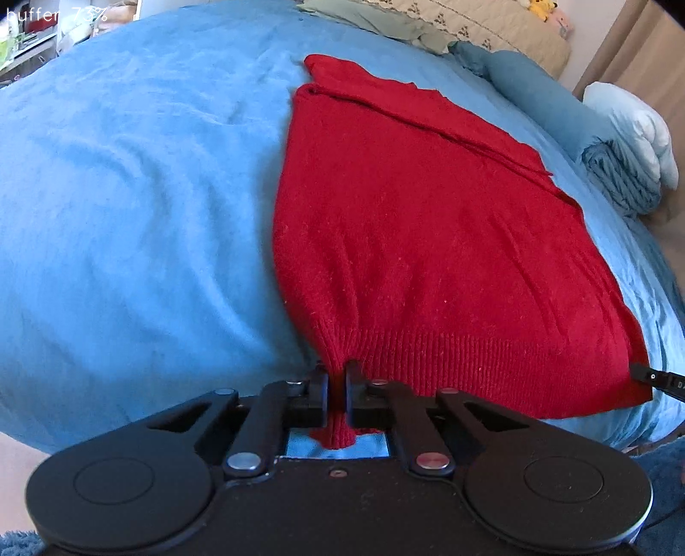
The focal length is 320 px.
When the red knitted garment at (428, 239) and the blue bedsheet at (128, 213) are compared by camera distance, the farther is the red knitted garment.
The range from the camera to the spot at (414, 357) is 16.1 centimeters.
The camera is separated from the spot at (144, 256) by 13.8 centimeters.
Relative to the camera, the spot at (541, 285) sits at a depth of 23.5 centimeters.
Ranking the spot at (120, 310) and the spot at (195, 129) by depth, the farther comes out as the spot at (195, 129).
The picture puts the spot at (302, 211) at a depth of 18.7 centimeters.
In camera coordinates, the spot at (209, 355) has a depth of 13.2 centimeters.
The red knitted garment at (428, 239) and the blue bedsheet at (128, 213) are 19.4 centimeters apart.
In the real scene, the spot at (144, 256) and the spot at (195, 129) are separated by 13.4 centimeters, point to point.
